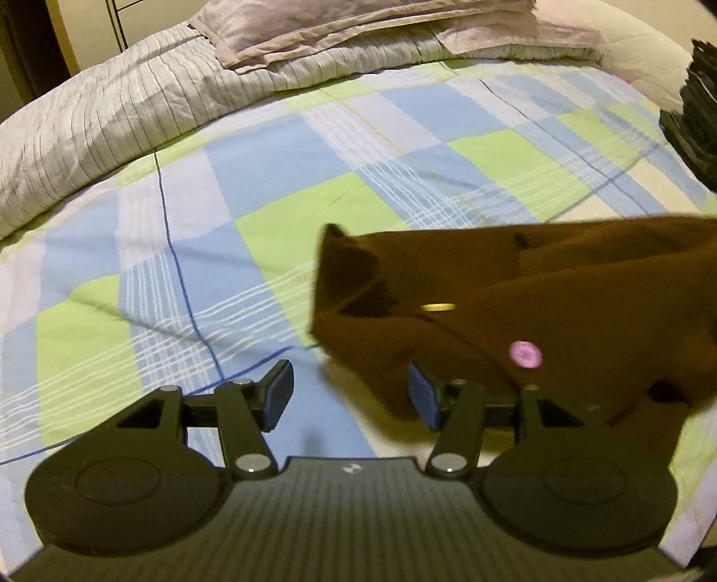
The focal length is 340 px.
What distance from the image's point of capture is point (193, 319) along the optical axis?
26.4cm

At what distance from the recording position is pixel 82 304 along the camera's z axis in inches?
10.73

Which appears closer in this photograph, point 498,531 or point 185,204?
point 498,531

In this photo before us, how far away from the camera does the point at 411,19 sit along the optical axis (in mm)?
453

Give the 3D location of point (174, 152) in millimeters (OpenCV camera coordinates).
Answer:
(-261, -195, 410)

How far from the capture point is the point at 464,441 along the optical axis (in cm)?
6.8

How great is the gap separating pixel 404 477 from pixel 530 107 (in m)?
0.634

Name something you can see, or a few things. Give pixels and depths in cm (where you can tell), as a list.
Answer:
- pink button (525, 354)
- brown knit cardigan (537, 313)
- checked bedsheet (278, 188): 35.5 cm
- yellow button (438, 307)

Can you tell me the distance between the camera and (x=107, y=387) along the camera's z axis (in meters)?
0.225

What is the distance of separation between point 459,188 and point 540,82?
0.492 meters

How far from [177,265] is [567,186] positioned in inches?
18.79

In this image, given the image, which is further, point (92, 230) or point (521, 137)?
point (521, 137)

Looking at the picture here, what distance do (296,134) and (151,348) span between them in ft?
1.064

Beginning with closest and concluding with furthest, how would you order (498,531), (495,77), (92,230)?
(498,531) < (92,230) < (495,77)

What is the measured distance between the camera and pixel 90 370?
0.233 m

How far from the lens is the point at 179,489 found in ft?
0.156

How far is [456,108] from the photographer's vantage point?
0.459 m

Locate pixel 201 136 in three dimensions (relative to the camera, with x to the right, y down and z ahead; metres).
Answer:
(-0.227, -0.225, 0.429)
